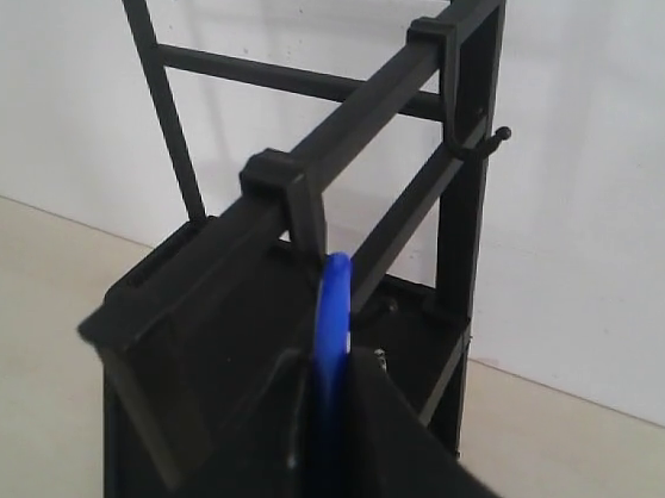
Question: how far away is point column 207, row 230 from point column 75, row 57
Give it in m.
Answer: 0.541 meters

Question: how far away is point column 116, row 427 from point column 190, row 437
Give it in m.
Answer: 0.230 meters

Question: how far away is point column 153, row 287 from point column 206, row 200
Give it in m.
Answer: 0.518 meters

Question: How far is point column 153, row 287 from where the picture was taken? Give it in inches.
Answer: 4.6 inches

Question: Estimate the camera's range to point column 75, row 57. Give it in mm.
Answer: 585 millimeters

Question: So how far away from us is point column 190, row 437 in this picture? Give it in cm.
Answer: 13.1 centimeters

